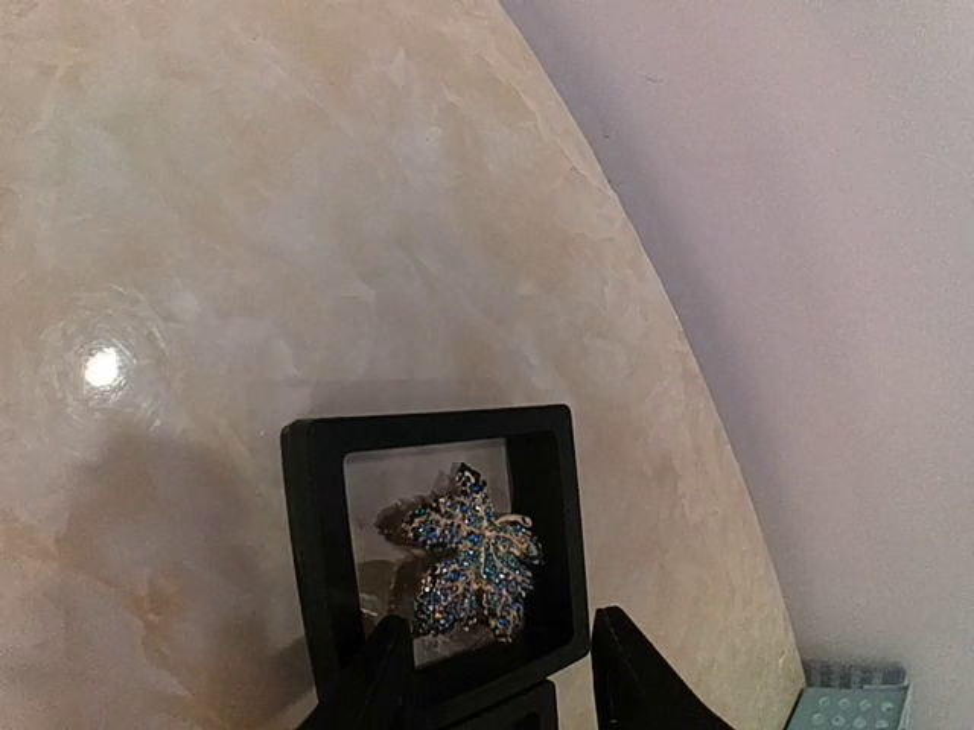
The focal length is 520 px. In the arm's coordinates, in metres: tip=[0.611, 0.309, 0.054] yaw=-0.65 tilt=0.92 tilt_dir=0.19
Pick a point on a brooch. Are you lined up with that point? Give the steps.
Brooch: at (478, 581)
Going straight down, the gripper lands at: (450, 617)
Gap right in the picture ≈ 0.008 m
Gap up in the picture ≈ 0.007 m
Picture right, in the arm's axes = (cos(yaw), sin(yaw)) = (cos(-0.65), sin(-0.65)) = (0.796, -0.605)
Picture up, in the arm's axes = (-sin(yaw), cos(yaw)) = (0.605, 0.796)
Move = gap right × picture right + gap up × picture up = 0.008 × (0.796, -0.605) + 0.007 × (0.605, 0.796) = (0.011, 0.001) m
New position = tip + move = (0.611, 0.309) + (0.011, 0.001) = (0.622, 0.310) m
Length of the move = √(0.011² + 0.001²) = 0.011 m
Lined up (within 0.02 m)? 0.011 < 0.02, so yes
